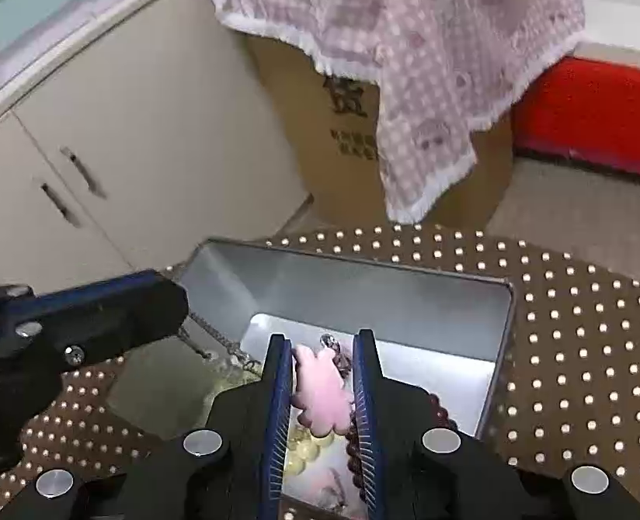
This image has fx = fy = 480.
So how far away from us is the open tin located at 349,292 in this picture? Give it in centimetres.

Its depth is about 20.8 centimetres.

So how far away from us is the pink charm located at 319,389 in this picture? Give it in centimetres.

Its depth is about 12.4 centimetres.

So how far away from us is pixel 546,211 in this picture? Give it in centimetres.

Its depth is about 115.8 centimetres.

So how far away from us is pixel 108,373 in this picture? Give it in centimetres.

Its depth is about 27.8 centimetres.

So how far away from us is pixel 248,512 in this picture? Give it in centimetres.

Its depth is about 6.8 centimetres.

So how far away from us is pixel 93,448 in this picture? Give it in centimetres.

Its depth is about 24.3 centimetres.

